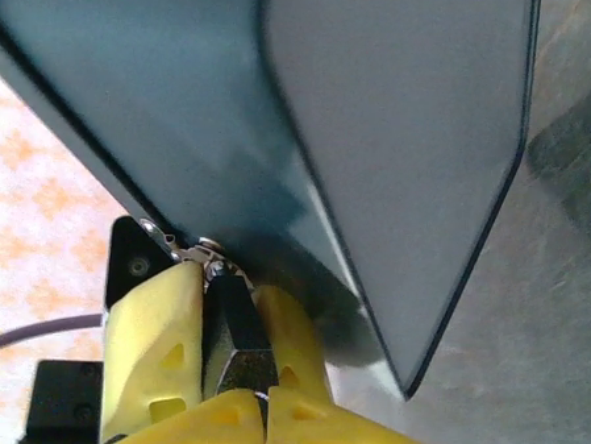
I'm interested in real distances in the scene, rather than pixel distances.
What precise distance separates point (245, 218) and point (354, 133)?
3.0 centimetres

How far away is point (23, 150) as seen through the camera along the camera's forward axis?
2.381ft

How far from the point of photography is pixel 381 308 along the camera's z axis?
123 millimetres

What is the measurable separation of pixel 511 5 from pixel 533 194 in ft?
0.332

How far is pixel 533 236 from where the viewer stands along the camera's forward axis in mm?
219

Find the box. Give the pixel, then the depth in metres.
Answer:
(237, 65), 0.065 metres

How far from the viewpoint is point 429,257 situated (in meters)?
0.143

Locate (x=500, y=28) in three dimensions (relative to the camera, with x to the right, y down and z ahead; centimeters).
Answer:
(5.4, -5.1, 13.9)

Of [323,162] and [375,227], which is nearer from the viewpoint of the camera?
[323,162]

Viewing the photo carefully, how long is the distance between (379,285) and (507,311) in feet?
0.480

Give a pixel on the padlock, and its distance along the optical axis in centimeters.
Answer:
(237,347), 9.8 centimeters

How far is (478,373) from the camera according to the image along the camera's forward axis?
0.266 meters

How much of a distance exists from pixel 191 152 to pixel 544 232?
0.170 metres

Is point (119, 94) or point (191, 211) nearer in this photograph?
point (119, 94)

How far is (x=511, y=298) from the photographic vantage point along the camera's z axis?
237 mm

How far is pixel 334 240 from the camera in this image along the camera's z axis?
95 mm

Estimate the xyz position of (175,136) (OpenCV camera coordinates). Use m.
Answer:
(-0.021, -0.015, 0.089)

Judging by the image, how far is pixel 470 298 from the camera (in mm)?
278

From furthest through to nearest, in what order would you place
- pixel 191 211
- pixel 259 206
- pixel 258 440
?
pixel 191 211
pixel 259 206
pixel 258 440
